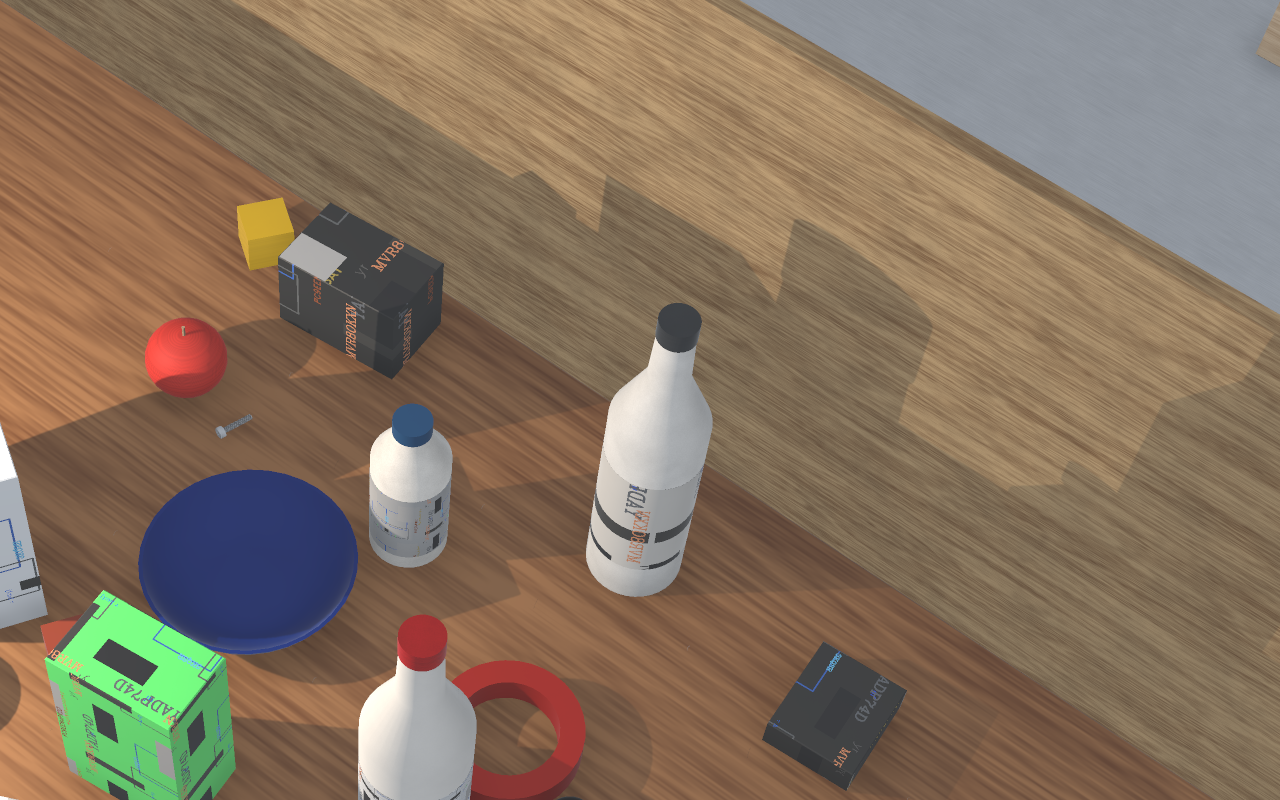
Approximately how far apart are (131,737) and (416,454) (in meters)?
0.29

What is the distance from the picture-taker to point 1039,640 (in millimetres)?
2078

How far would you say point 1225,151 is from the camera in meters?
3.17

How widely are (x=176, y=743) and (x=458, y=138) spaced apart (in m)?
0.86

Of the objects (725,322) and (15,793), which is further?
(725,322)

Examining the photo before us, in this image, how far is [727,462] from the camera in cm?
220.9

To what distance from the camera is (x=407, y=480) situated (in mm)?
1604

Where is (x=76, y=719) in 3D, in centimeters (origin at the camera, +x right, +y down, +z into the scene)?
(-38.3, 21.7, 148.2)

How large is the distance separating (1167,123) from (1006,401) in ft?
4.72

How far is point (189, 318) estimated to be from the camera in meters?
1.75

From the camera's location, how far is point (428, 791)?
4.600ft

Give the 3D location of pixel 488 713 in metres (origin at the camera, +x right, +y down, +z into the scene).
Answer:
(-0.113, 0.234, 1.626)

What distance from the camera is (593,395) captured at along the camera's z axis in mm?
1810

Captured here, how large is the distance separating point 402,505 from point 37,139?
0.55 metres

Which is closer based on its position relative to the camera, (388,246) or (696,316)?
(696,316)

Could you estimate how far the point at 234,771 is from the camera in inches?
62.06

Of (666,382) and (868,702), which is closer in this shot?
(666,382)
